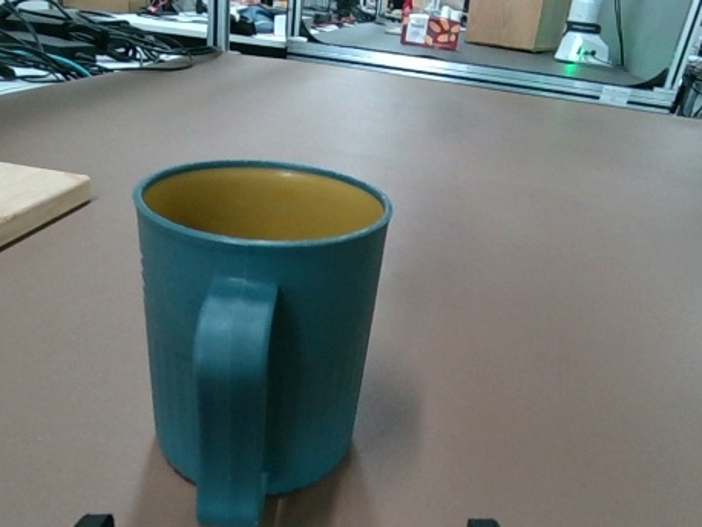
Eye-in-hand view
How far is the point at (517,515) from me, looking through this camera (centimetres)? 20.3 cm
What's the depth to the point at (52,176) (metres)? 0.424 m
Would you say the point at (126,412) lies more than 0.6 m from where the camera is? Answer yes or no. No
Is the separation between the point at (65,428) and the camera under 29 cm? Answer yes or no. Yes
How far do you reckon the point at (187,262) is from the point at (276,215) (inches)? 2.8 in
